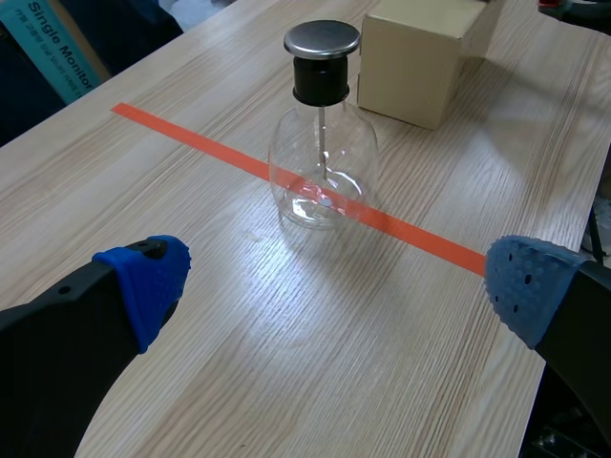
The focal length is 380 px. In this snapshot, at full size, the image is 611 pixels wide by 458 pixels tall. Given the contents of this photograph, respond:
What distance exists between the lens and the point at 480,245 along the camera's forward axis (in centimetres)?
31.6

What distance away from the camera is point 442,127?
40.8 centimetres

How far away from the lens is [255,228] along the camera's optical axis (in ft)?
1.120

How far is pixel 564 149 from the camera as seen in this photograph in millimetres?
375

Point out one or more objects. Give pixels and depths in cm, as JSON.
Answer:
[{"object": "electroscope", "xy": [323, 144], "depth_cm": 27.6}, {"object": "tan box", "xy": [420, 56], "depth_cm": 35.6}]

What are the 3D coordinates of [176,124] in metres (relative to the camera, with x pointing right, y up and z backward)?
(-0.157, 0.133, -0.442)

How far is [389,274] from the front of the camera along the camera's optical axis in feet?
1.002

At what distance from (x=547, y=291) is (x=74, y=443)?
4.16 inches

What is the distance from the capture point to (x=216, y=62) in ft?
1.692

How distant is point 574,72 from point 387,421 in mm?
464

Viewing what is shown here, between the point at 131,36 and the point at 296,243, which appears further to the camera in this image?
the point at 131,36

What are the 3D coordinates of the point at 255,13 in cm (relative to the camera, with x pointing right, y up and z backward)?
(-8.5, 35.7, -59.5)

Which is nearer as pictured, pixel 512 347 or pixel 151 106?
pixel 512 347

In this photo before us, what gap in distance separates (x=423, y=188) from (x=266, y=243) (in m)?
0.158

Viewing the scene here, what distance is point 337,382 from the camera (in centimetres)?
25.9

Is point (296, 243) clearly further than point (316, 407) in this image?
Yes

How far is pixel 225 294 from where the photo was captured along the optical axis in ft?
0.998

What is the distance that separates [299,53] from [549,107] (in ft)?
1.090
